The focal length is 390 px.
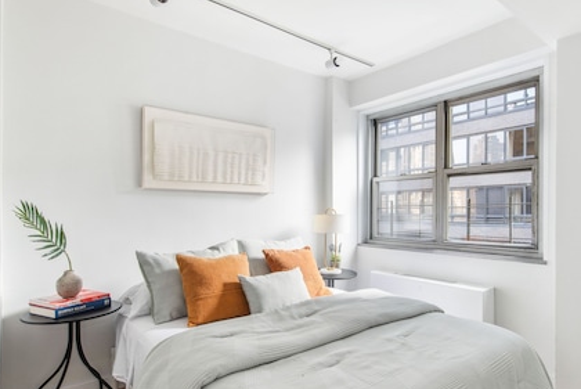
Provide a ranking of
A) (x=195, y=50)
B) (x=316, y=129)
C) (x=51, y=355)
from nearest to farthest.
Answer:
(x=51, y=355)
(x=195, y=50)
(x=316, y=129)

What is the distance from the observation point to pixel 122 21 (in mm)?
2910

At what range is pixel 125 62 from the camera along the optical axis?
2914 millimetres

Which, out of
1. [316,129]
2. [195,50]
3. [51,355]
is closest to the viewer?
[51,355]

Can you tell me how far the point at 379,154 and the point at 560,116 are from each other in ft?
6.52

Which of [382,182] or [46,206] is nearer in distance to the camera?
[46,206]

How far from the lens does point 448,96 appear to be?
3.45 meters

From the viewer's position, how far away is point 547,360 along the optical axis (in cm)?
257

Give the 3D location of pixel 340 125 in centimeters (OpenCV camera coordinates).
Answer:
(54, -71, 406)

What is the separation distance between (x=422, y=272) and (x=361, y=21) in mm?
2143

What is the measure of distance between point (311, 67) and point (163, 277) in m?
2.44

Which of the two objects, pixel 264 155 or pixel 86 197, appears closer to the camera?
pixel 86 197

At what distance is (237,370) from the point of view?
1465mm

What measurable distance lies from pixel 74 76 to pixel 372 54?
2352mm

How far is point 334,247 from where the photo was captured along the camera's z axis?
3.83m

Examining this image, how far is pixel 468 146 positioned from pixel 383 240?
4.15 ft

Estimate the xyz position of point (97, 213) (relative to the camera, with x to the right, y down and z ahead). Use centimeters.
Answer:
(-131, 14, 276)

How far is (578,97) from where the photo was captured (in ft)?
7.49

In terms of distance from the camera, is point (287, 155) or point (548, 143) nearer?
point (548, 143)

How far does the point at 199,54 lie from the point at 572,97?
2.67 metres

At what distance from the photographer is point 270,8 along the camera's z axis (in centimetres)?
280

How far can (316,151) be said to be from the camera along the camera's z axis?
157 inches

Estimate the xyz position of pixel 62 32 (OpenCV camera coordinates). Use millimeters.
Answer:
(-1453, -1035, 2681)
